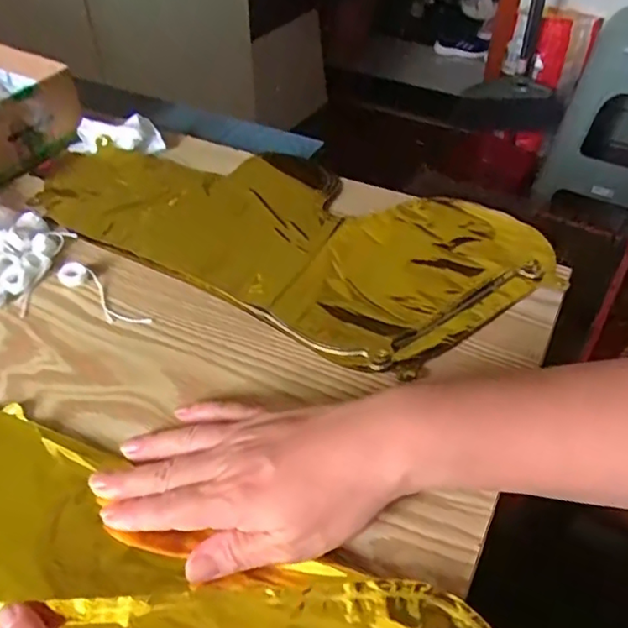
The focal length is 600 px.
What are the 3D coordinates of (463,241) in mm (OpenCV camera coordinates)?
(122, -59, 492)

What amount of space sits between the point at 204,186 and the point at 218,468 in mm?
339

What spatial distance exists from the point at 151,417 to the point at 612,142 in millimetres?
2362

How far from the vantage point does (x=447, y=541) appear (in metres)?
0.32

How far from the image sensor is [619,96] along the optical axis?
192.5 cm

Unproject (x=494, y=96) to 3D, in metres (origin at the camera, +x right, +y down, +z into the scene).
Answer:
(0.673, -0.810, 2.242)

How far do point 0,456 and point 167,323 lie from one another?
138 mm

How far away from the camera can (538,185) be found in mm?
1942

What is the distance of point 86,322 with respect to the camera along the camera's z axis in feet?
1.45

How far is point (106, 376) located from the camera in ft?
1.32

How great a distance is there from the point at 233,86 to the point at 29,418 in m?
1.31

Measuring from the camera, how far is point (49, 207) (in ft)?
1.77

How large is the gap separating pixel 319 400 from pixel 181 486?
113 mm

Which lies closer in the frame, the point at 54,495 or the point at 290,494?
the point at 290,494

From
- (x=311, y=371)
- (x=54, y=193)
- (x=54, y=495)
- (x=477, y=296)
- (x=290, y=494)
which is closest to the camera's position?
(x=290, y=494)

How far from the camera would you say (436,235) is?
0.50 meters

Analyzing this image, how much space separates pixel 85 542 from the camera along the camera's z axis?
0.32 metres

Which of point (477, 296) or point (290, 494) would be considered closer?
point (290, 494)

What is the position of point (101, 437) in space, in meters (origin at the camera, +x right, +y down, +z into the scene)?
(-0.130, 0.075, 0.367)

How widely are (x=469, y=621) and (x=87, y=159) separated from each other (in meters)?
0.51

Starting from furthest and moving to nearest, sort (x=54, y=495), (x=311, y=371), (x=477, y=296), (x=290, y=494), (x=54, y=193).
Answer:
(x=54, y=193), (x=477, y=296), (x=311, y=371), (x=54, y=495), (x=290, y=494)

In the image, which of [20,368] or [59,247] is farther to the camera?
[59,247]

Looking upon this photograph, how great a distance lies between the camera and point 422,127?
2.06m
